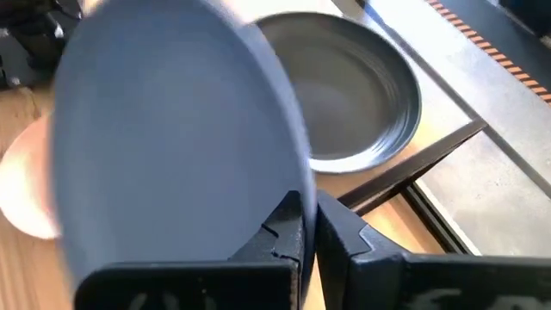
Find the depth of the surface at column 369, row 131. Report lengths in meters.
0.251 meters
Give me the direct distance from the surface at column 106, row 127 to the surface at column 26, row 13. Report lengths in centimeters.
32.8 centimeters
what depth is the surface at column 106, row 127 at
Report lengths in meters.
0.189 meters
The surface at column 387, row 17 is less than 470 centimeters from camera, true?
yes
